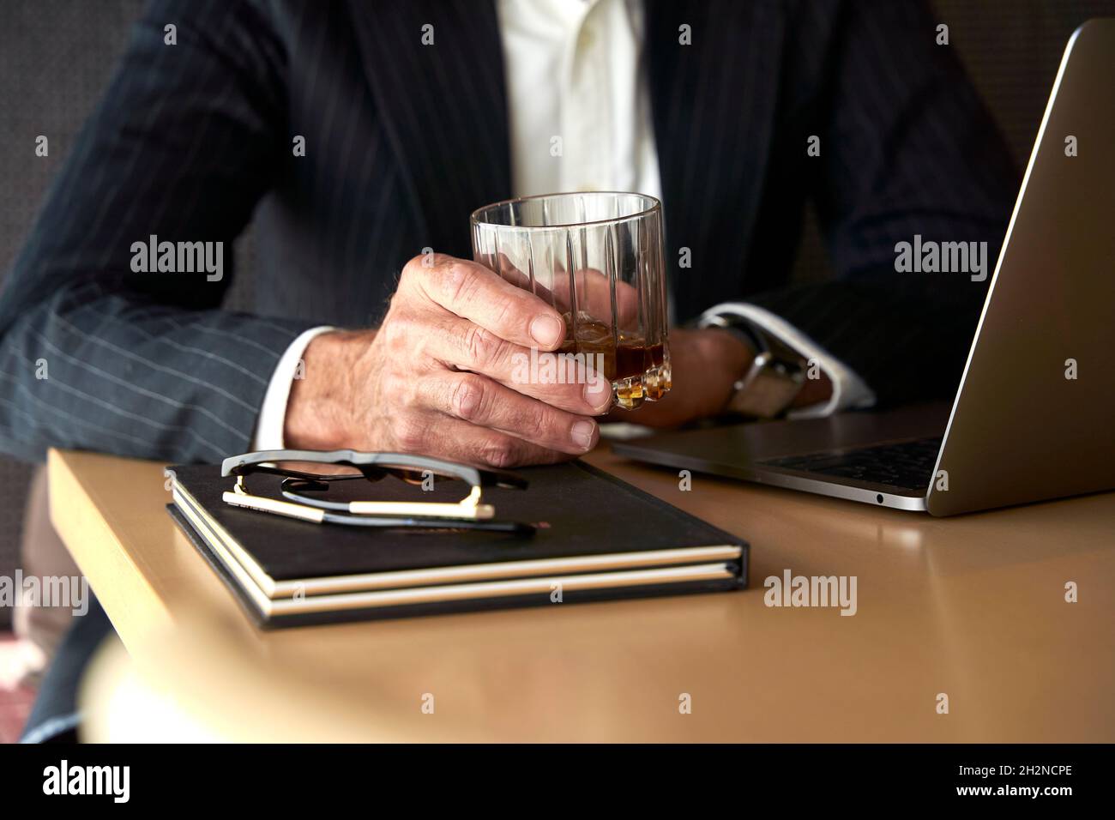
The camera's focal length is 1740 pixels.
Depth comparison of the black notebook at (458, 564) and the laptop keyboard at (873, 463): the farther is the laptop keyboard.
The point at (959, 177) sits one hundred twenty-three centimetres from the camera.
The white shirt cuff at (814, 353) is more remote from the camera than the whisky glass at (590, 278) by twenty-one centimetres.
Measured in 3D, the distance from the point at (1110, 186) to the eyeglasses at (370, 470) is thirty-one centimetres.
In camera coordinates, the point at (330, 36) has a depth of one hundred eleven centimetres.
Out of the eyeglasses at (370, 470) and the wristwatch at (764, 370), the one further from the camera is the wristwatch.
Along the camera's viewing axis, the point at (1110, 186) is sixty-nine centimetres out.
